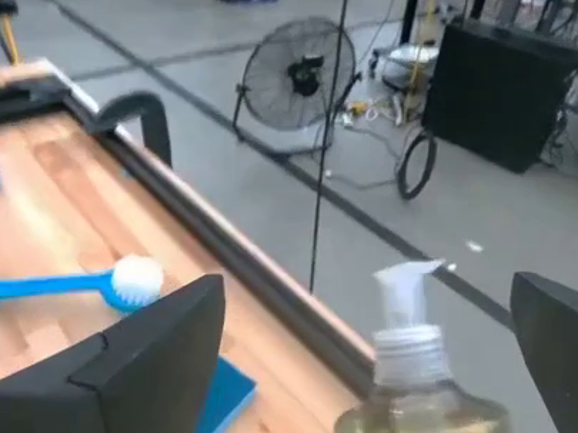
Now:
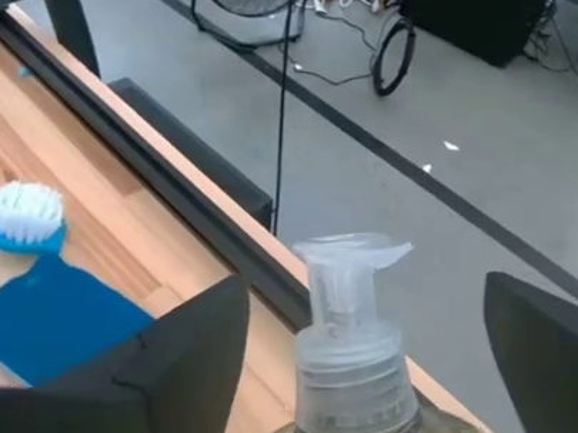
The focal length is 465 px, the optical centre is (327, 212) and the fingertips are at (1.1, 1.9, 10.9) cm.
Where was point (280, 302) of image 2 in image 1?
[336, 361]
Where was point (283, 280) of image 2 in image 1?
[339, 343]
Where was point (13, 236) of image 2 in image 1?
[126, 298]
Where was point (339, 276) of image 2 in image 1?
[400, 288]
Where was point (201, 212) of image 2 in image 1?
[268, 284]
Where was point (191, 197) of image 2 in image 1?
[259, 272]
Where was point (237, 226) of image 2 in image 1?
[297, 297]
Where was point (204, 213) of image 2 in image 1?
[270, 285]
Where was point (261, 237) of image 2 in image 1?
[320, 308]
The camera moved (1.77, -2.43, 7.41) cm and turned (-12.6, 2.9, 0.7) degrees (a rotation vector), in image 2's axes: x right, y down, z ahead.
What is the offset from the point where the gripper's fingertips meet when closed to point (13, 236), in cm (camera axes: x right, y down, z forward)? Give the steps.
Match in image 1: (126, 298)
Lens distortion: small
Corrected for the turn = (126, 298) rotated by (12.6, -2.9, -0.7) degrees = (102, 198)
Shift in x = 102 − 13 = 89 px
Pixels from centre = 102 − 327 = -225 px
Depth = (focal length × move right − pixels from centre × move ahead) / shift = (465 × 1.77 − (-225) × 7.41) / 89 = (823.05 − (-1667.25)) / 89 = 2490.3 / 89 = 28.0 cm
Right of the camera ≈ -19.1 cm
Down from the camera ≈ 1.4 cm
Offset = (right, down, depth) − fingertips = (-19.1, 1.4, 28.0) − (1.1, 1.9, 10.9) = (-20.2, -0.5, 17.1) cm
Between the fingers? no
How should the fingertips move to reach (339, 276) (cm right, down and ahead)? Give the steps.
Match in image 1: (400, 288)
Lens distortion: small
Corrected for the turn = (400, 288) rotated by (12.6, -2.9, -0.7) degrees = (376, 184)
Shift in y = 184 − 276 = -92 px
Pixels from centre = 184 − 212 = -28 px
Depth = (focal length × move down − pixels from centre × move ahead) / shift = (465 × (-2.43) − (-28) × 7.41) / (-92) = (-1129.95 − (-207.48)) / (-92) = -922.47 / (-92) = 10.0 cm
Right of the camera = (x − centre x) × depth / focal length = (339 − 327) × 10.0 / 465 = 0.3 cm
Down from the camera = (y − centre y) × depth / focal length = (276 − 212) × 10.0 / 465 = 1.4 cm
Offset = (right, down, depth) − fingertips = (0.3, 1.4, 10.0) − (1.1, 1.9, 10.9) = (-0.8, -0.5, -0.9) cm
Between the fingers? yes
